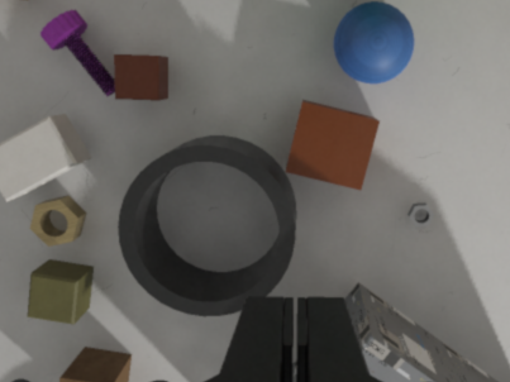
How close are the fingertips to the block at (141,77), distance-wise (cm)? 21.2
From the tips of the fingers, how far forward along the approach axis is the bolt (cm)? 19.4
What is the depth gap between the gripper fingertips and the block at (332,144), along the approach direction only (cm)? 17.9
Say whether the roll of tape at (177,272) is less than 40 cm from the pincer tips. Yes.
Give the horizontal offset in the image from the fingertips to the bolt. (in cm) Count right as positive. -12.3
